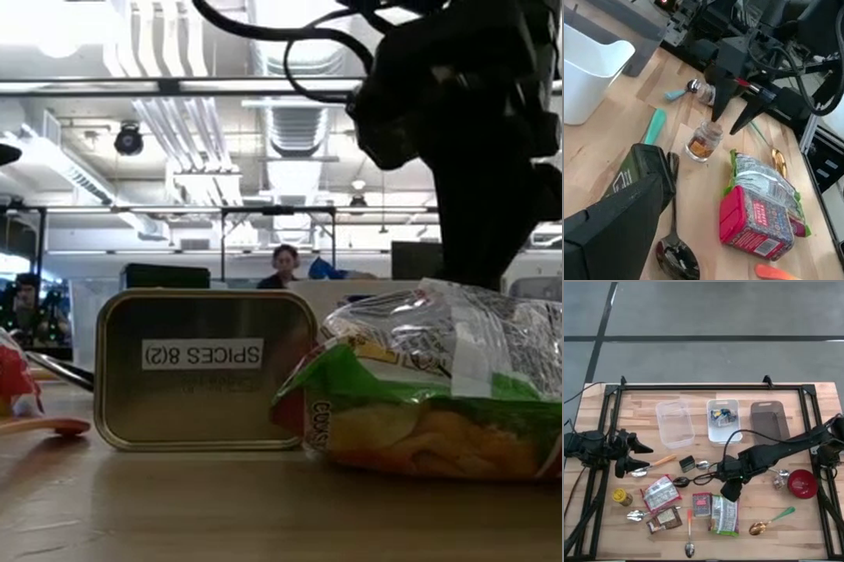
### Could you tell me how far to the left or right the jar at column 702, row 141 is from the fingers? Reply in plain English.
Approximately 2.0 in left.

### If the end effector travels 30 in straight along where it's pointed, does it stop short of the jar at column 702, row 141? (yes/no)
no

